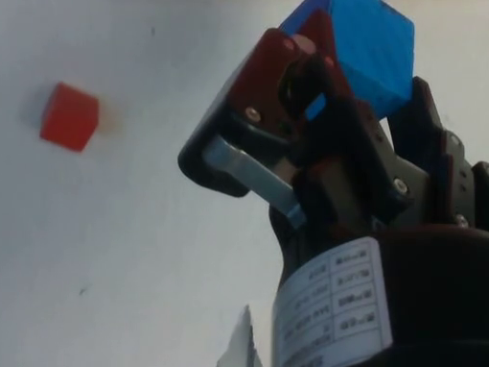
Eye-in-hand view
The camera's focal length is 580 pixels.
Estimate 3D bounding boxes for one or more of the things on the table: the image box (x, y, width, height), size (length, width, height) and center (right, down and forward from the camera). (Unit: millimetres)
red cube: [40, 83, 59, 69], [31, 30, 29], [-117, -46, 398] mm

